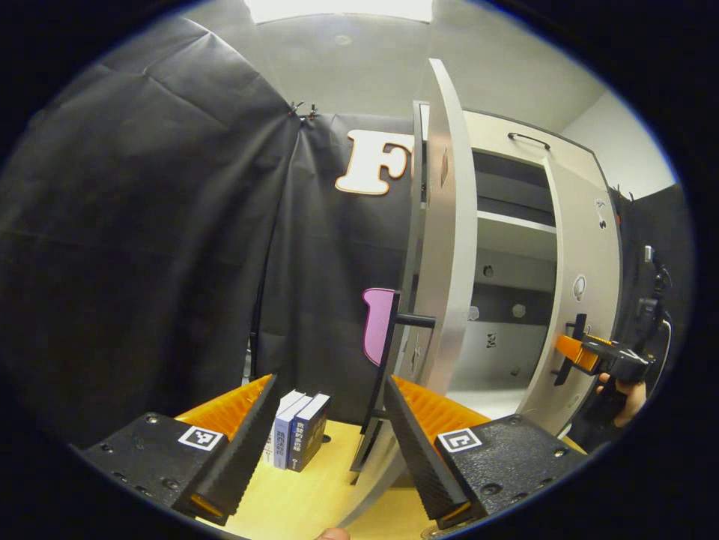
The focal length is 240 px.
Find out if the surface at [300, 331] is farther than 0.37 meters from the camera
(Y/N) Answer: Y
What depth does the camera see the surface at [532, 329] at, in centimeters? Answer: 56.1
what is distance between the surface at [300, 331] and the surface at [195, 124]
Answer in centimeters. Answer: 70.6
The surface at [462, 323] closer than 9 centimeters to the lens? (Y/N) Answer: N
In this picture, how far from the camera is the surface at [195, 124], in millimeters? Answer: 332
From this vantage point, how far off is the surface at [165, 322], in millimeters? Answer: 353
